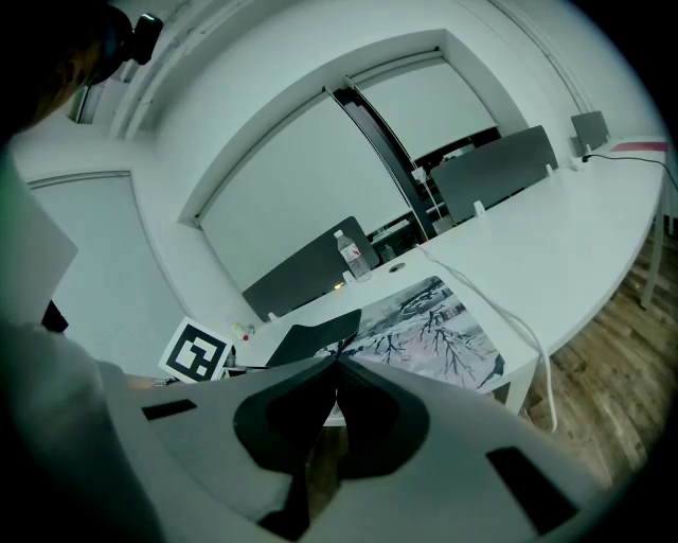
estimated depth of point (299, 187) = 31.8 inches
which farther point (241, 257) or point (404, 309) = Point (241, 257)
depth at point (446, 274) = 13.9 inches
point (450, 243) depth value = 18.8 inches
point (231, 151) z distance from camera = 27.6 inches
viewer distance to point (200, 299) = 33.6 inches
